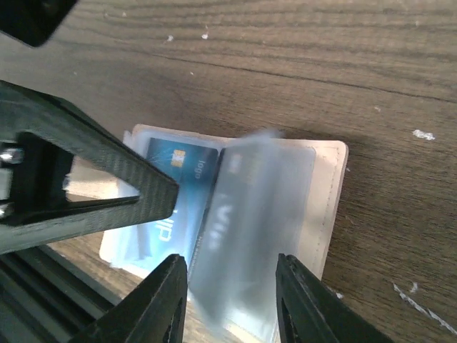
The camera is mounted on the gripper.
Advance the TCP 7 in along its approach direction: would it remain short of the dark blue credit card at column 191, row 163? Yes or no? No
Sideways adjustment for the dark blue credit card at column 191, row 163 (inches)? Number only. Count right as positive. -1.0
